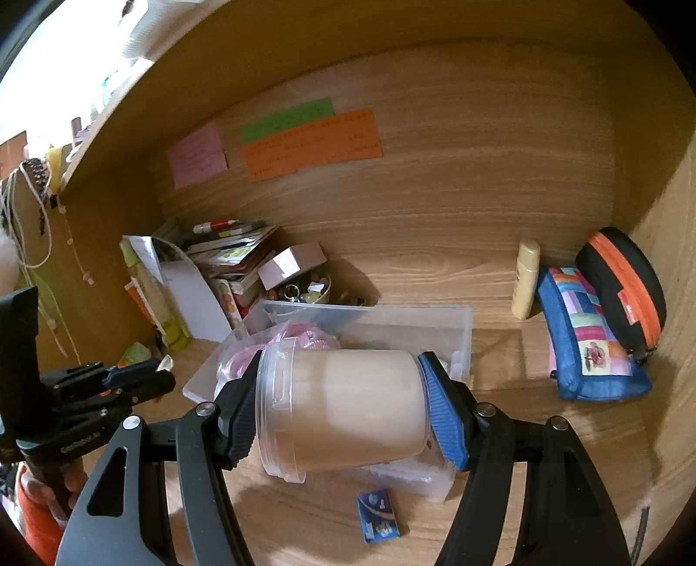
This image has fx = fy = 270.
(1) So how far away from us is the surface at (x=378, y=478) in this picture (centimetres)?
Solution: Approximately 16.8 cm
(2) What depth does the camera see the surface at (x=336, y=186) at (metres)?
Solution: Approximately 0.334 m
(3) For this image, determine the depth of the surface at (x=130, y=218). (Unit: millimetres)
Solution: Approximately 390 mm
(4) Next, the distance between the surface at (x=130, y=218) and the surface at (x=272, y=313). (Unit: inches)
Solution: Approximately 14.5 in
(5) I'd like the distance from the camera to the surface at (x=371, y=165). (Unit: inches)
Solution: Approximately 12.0 in
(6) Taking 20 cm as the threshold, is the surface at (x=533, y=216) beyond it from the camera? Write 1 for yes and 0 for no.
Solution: 1
